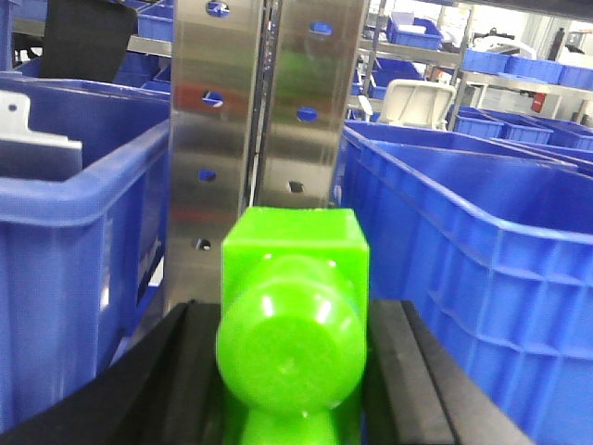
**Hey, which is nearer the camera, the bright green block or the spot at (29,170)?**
the bright green block

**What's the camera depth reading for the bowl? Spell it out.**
not in the image

